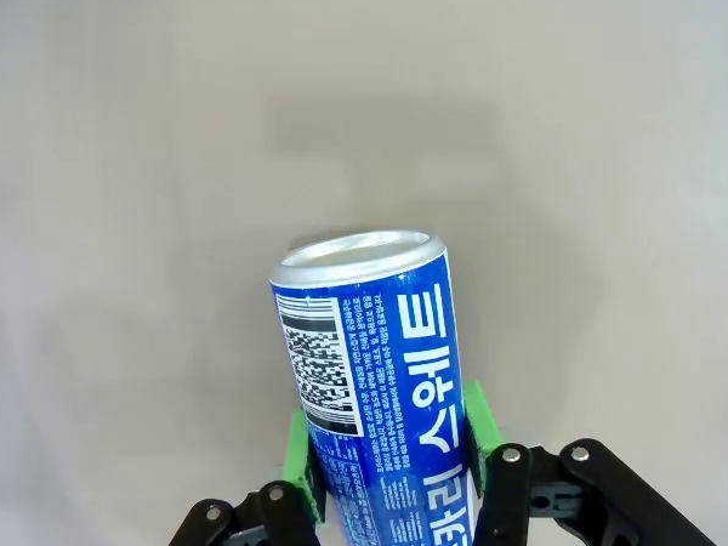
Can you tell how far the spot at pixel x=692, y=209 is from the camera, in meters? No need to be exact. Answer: ~0.16 meters
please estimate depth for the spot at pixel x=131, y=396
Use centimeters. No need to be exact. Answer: ~17 centimeters
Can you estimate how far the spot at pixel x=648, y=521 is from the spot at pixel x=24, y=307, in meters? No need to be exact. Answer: ~0.24 meters
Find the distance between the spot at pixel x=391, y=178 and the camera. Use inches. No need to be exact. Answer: ~6 inches
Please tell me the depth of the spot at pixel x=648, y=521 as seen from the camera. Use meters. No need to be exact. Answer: ~0.07 meters
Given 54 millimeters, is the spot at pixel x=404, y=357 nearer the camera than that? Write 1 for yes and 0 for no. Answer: 0
